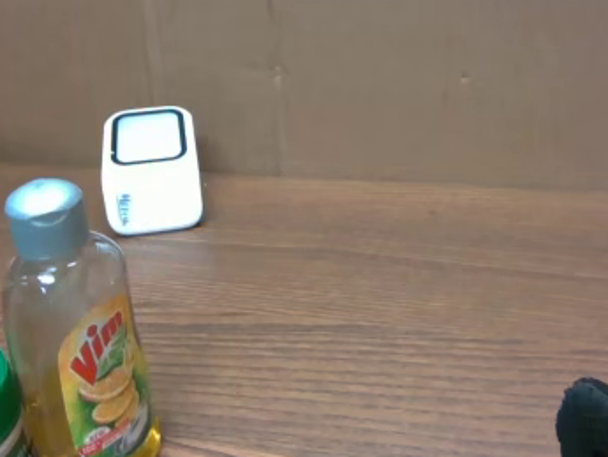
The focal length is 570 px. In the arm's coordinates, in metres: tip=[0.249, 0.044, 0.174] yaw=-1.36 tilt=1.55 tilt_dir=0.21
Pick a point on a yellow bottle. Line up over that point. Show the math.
Yellow bottle: pixel (74, 350)
Spot straight below the gripper: below the picture
Gap right in the picture: about -0.096 m
Gap up in the picture: about 0.123 m
Picture right, in the arm's axes = (cos(yaw), sin(yaw)) = (cos(-1.36), sin(-1.36)) = (0.209, -0.978)
Picture up, in the arm's axes = (-sin(yaw), cos(yaw)) = (0.978, 0.209)
Move = gap right * picture right + gap up * picture up = -0.096 * (0.209, -0.978) + 0.123 * (0.978, 0.209) = (0.100, 0.120) m
Goal = tip + move = (0.249, 0.044) + (0.100, 0.120) = (0.349, 0.164) m
Length of the move = sqrt(0.100^2 + 0.120^2) = 0.156 m
Lined up before moving (within 0.02 m)? 0.156 >= 0.02, so no
